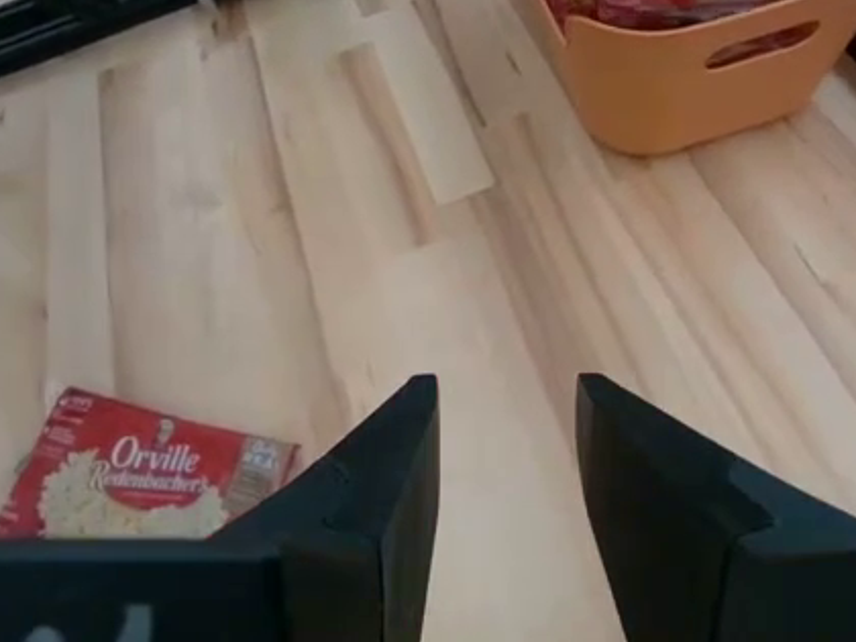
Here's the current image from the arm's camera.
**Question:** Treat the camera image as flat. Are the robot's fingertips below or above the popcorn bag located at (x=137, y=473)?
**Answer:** The robot's fingertips appear above the popcorn bag located at (x=137, y=473) in the camera image.

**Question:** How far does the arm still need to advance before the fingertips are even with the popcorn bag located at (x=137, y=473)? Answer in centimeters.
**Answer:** 21.2 centimeters from the fingertips.

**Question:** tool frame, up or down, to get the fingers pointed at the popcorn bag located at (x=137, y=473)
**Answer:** Move the gripper down.

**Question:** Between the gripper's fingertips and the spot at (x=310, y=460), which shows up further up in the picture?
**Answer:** In the picture, the gripper's fingertips appear further up.

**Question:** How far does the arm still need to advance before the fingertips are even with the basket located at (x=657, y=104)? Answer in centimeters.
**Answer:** 28.7 centimeters from the fingertips.

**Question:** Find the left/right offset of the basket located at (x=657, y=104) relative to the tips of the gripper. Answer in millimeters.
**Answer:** Looks like 105 millimeters to the right.

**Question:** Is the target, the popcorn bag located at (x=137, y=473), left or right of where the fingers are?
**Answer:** The popcorn bag located at (x=137, y=473)? left.

